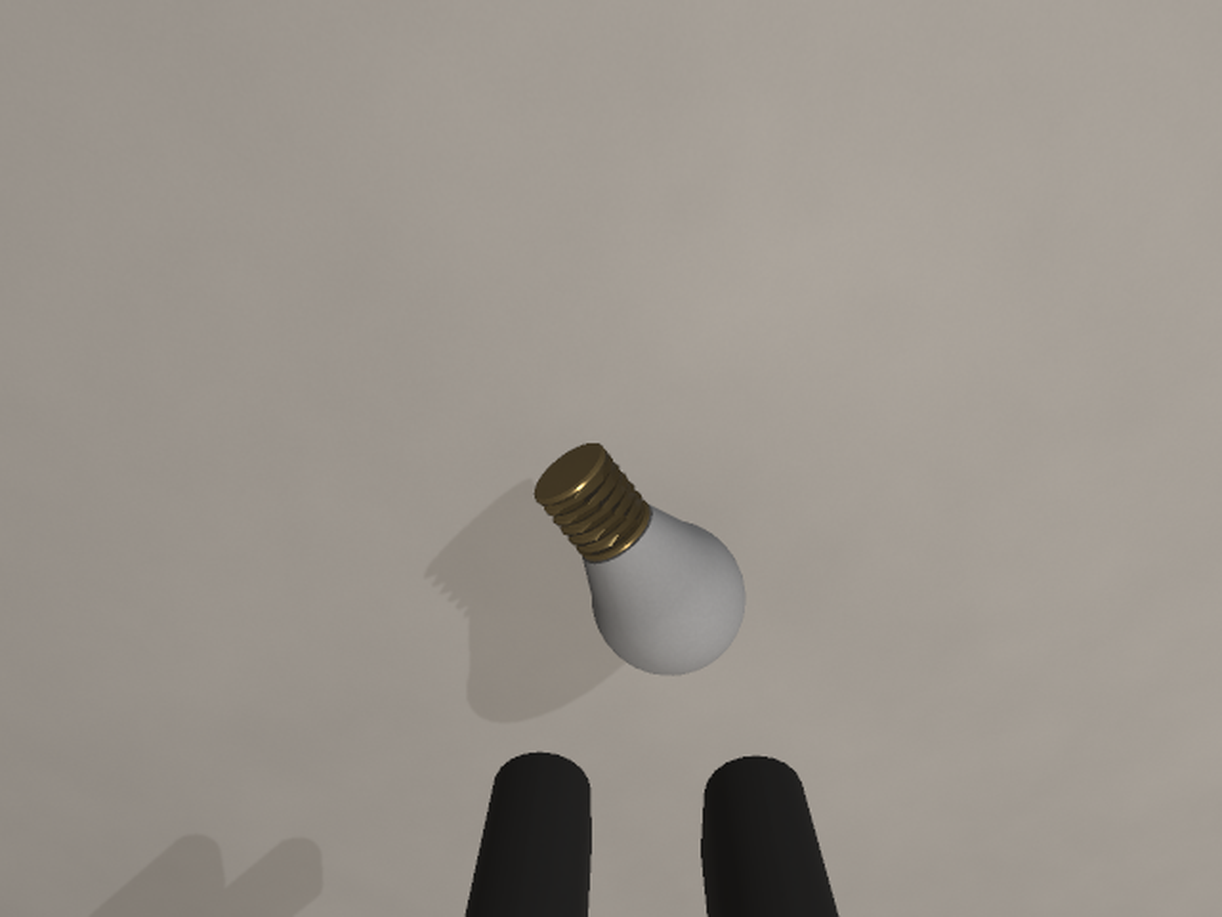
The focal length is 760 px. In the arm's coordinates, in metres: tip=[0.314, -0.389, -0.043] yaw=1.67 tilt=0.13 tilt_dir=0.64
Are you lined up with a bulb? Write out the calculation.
Bulb: at (644, 566)
Going straight down, the gripper lands at: (624, 593)
Error right in the image ≈ 0.004 m
Error up in the image ≈ 0.006 m
Image right, in the arm's axes = (cos(yaw), sin(yaw)) = (cos(1.67), sin(1.67)) = (-0.099, 0.995)
Image up, in the arm's axes = (-sin(yaw), cos(yaw)) = (-0.995, -0.099)
Move = error right × image right + error up × image up = 0.004 × (-0.099, 0.995) + 0.006 × (-0.995, -0.099) = (-0.006, 0.003) m
New position = tip + move = (0.314, -0.389) + (-0.006, 0.003) = (0.308, -0.386) m
Distance to move = √((-0.006)² + 0.003²) = 0.007 m
Lined up (within 0.02 m)? 0.007 < 0.02, so yes
